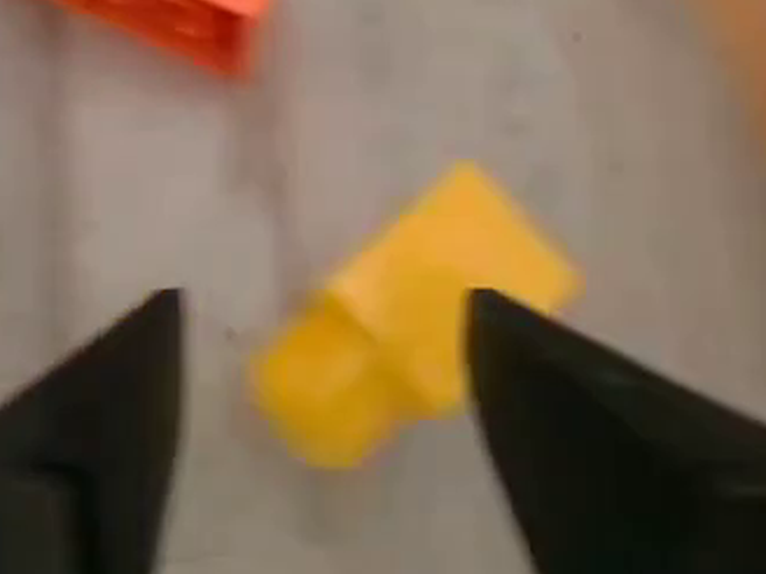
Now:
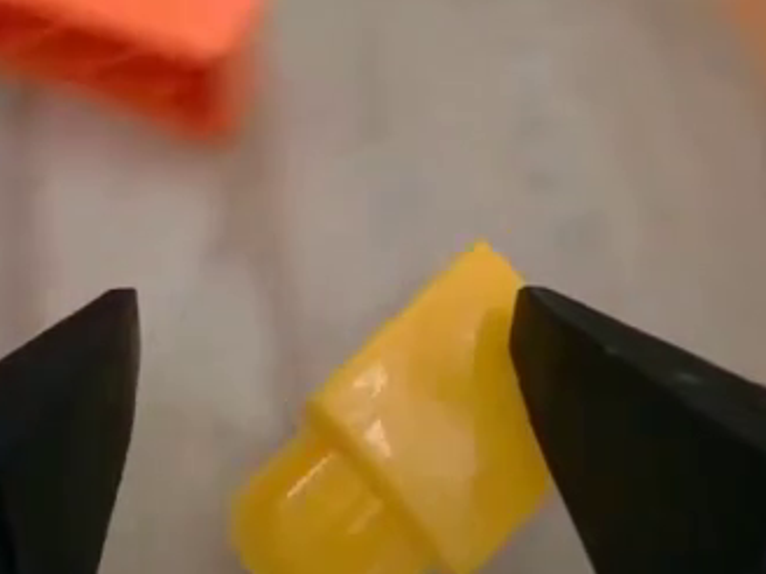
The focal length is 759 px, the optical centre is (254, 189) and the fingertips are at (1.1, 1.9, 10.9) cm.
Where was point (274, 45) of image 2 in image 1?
out of view
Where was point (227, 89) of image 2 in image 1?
[251, 41]
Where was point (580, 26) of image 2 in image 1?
out of view
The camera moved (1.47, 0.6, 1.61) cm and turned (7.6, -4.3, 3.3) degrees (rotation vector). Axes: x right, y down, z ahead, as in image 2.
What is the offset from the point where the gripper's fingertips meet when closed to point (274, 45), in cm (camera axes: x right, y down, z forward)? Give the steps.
Match in image 1: out of view, so can't triangulate
Estimated depth ≈ 15.5 cm
Right of the camera = (x − centre x) × depth / focal length = (274 − 254) × 15.5 / 759 = 0.4 cm
Down from the camera = (y − centre y) × depth / focal length = (45 − 189) × 15.5 / 759 = -2.9 cm
From the fingertips = (right, down, depth) − fingertips = (0.4, -2.9, 15.5) − (1.1, 1.9, 10.9) = (-0.7, -4.8, 4.6) cm
Would closing now pinch that exact spot? no
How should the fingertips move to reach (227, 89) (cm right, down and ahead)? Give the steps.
Match in image 1: (251, 41)
Lens distortion: small
With the camera's turn undone = (251, 41) rotated by (-7.6, 4.3, -3.3) degrees = (302, 142)
Parallax in x = 302 − 227 = 75 px
Pixels from centre = 302 − 254 = 48 px
Depth = (focal length × move right − pixels from centre × move ahead) / parallax = (759 × 1.47 − 48 × 1.61) / 75 = (1115.73 − 77.28) / 75 = 1038.45 / 75 = 13.8 cm
Right of the camera = (x − centre x) × depth / focal length = (227 − 254) × 13.8 / 759 = -0.5 cm
Down from the camera = (y − centre y) × depth / focal length = (89 − 189) × 13.8 / 759 = -1.8 cm
From the fingertips = (right, down, depth) − fingertips = (-0.5, -1.8, 13.8) − (1.1, 1.9, 10.9) = (-1.6, -3.7, 2.9) cm
Would closing now pinch that exact spot? no
